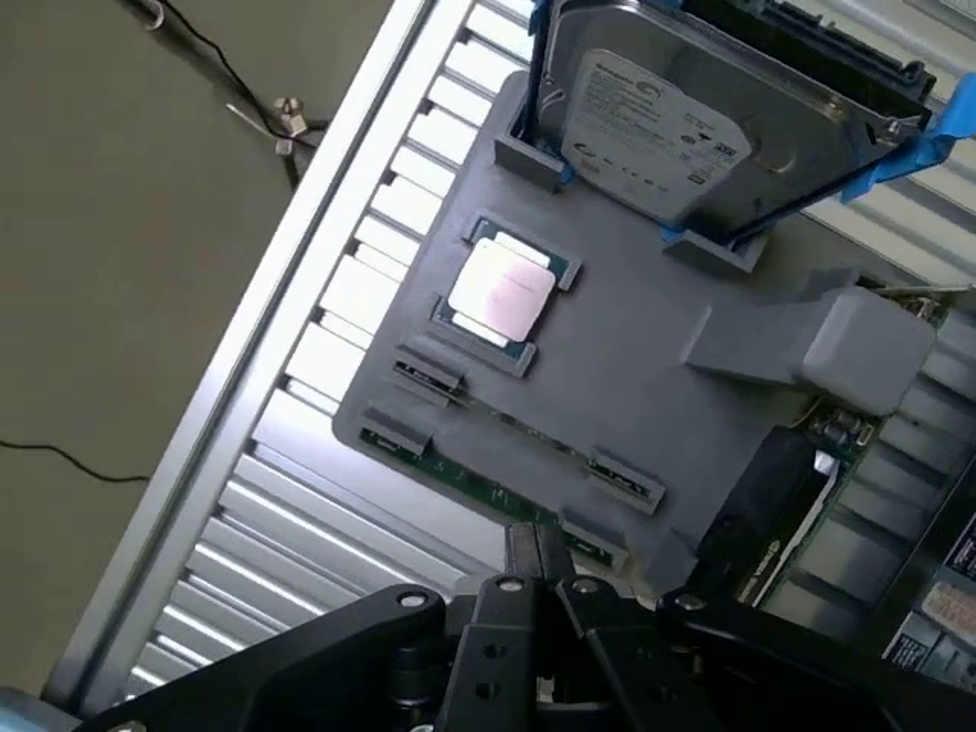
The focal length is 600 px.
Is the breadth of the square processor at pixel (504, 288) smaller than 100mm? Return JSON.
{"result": true}
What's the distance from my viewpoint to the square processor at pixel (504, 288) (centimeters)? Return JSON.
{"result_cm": 28.7}
